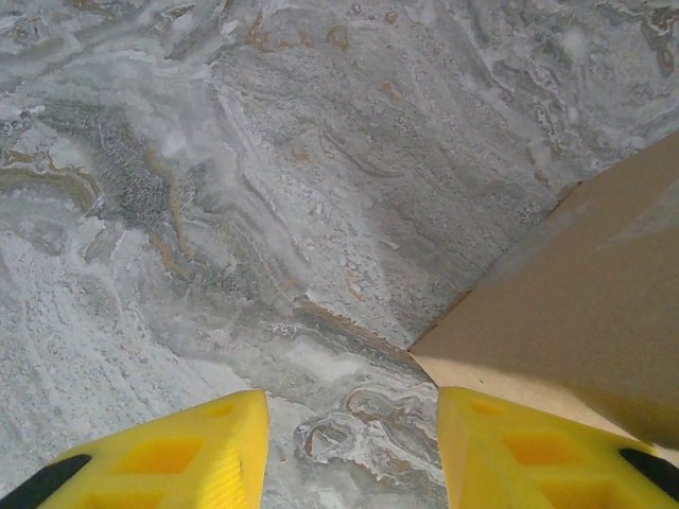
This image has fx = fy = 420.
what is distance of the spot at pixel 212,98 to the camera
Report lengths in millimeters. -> 223
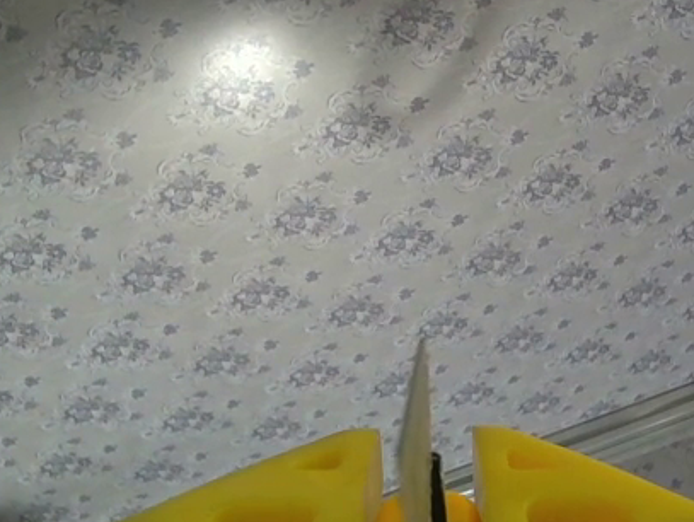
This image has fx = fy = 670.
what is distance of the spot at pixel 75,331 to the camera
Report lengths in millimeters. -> 573
